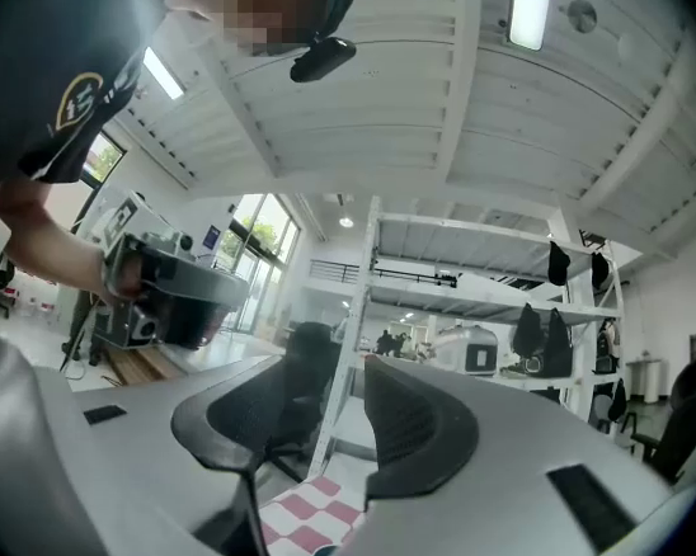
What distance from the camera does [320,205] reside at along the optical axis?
20.214ft

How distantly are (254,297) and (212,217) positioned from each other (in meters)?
2.823

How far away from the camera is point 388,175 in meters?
1.892

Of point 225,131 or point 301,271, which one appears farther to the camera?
point 301,271

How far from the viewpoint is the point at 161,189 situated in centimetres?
206.4

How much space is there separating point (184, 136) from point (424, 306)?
135.29 inches

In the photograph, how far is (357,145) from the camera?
1.707 metres

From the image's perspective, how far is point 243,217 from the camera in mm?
4243

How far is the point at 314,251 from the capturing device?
7185 mm

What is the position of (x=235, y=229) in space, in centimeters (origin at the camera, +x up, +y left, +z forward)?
(115.4, 271.6, 409.9)

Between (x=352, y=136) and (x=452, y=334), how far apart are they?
1898 millimetres

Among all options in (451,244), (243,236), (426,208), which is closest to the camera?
(451,244)

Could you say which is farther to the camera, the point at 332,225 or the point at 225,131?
the point at 332,225

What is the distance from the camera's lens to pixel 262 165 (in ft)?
6.409

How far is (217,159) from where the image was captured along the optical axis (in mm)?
2066

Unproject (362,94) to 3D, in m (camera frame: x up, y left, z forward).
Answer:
(1.501, -0.151, 1.186)

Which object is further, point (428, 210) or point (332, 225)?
point (332, 225)

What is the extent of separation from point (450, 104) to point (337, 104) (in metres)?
0.951

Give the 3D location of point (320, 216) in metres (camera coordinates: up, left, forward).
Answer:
(2.210, 0.970, 6.613)

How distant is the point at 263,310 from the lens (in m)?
5.767

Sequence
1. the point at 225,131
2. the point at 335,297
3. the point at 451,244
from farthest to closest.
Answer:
the point at 335,297 > the point at 225,131 > the point at 451,244

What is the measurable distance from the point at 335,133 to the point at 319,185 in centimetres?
59.9

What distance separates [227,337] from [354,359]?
14.031 feet
